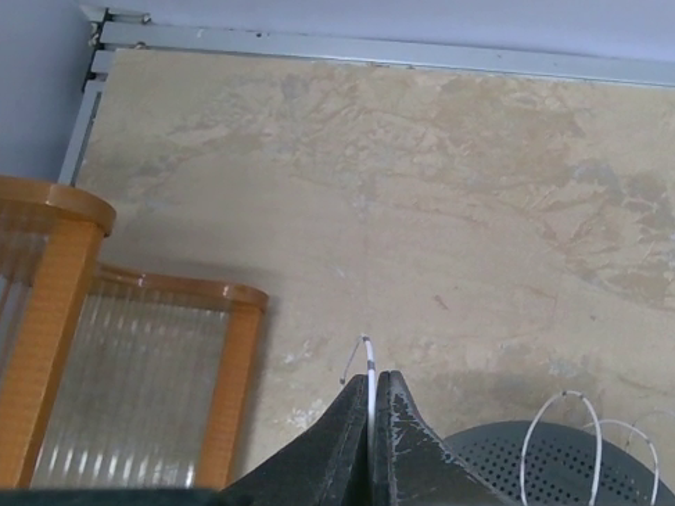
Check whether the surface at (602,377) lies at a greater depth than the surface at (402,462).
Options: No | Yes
Yes
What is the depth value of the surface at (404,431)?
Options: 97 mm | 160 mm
97 mm
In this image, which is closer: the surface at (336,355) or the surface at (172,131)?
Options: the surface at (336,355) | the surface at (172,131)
the surface at (336,355)
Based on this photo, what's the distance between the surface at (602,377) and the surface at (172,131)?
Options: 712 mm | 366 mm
366 mm
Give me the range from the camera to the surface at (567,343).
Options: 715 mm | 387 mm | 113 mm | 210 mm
387 mm
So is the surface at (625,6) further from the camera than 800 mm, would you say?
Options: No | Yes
No
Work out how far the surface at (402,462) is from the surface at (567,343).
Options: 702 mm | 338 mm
338 mm
